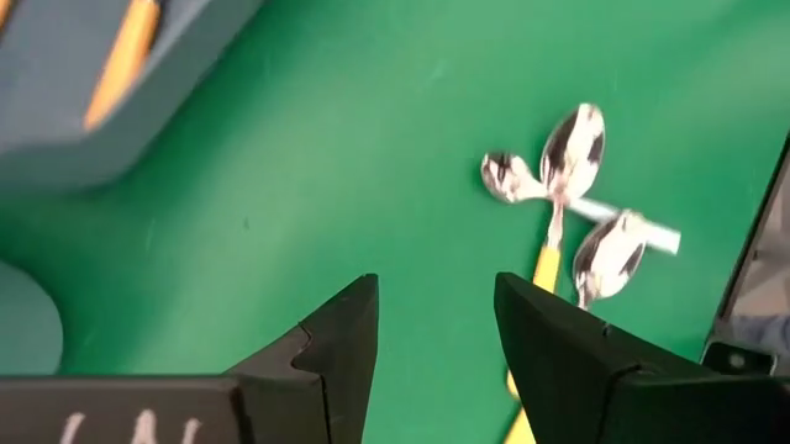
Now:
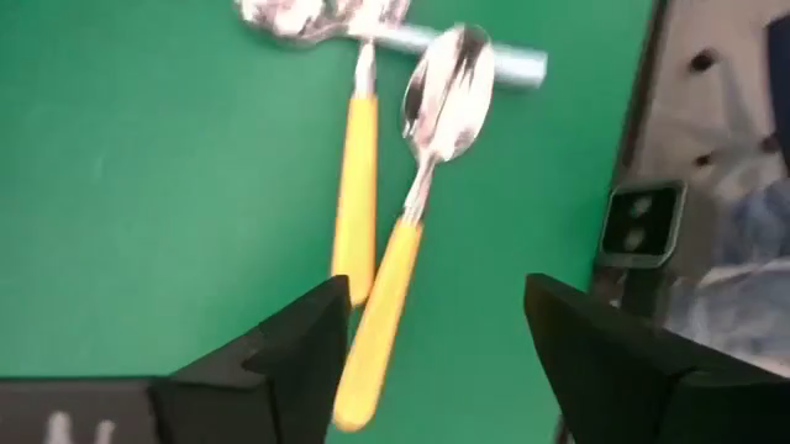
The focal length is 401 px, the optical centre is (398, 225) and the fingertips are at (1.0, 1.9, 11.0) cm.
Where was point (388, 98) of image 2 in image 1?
[566, 250]
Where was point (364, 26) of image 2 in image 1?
[561, 199]
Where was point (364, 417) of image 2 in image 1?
out of view
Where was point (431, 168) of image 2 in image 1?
[589, 304]
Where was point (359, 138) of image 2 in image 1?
[545, 275]
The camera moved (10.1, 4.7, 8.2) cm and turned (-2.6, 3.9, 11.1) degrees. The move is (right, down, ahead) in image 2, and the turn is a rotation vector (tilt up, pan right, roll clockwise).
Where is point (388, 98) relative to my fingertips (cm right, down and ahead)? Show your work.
Same point in image 1: (566, 250)
Lens distortion: small
Corrected for the turn = (566, 250) rotated by (2.6, -3.9, -11.1) degrees = (535, 202)
Shift in x = 535 - 388 = 147 px
Pixels from centre = 535 - 398 = 137 px
Depth = (focal length · move right - pixels from centre · move ahead) / shift = (401 · 10.1 - 137 · 8.2) / 147 = (4050.1 - 1123.4) / 147 = 2926.7 / 147 = 19.9 cm
Right of the camera = (x - centre x) · depth / focal length = (388 - 398) · 19.9 / 401 = -0.5 cm
Down from the camera = (y - centre y) · depth / focal length = (98 - 225) · 19.9 / 401 = -6.3 cm
Offset = (right, down, depth) - fingertips = (-0.5, -6.3, 19.9) - (1.0, 1.9, 11.0) = (-1.5, -8.2, 8.9) cm
Between the fingers? no
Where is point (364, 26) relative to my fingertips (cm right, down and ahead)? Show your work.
Same point in image 1: (561, 199)
Lens distortion: small
Corrected for the turn = (561, 199) rotated by (2.6, -3.9, -11.1) degrees = (521, 154)
Shift in x = 521 - 364 = 157 px
Pixels from centre = 521 - 398 = 123 px
Depth = (focal length · move right - pixels from centre · move ahead) / shift = (401 · 10.1 - 123 · 8.2) / 157 = (4050.1 - 1008.6) / 157 = 3041.5 / 157 = 19.4 cm
Right of the camera = (x - centre x) · depth / focal length = (364 - 398) · 19.4 / 401 = -1.6 cm
Down from the camera = (y - centre y) · depth / focal length = (26 - 225) · 19.4 / 401 = -9.6 cm
Offset = (right, down, depth) - fingertips = (-1.6, -9.6, 19.4) - (1.0, 1.9, 11.0) = (-2.6, -11.5, 8.4) cm
Between the fingers? no
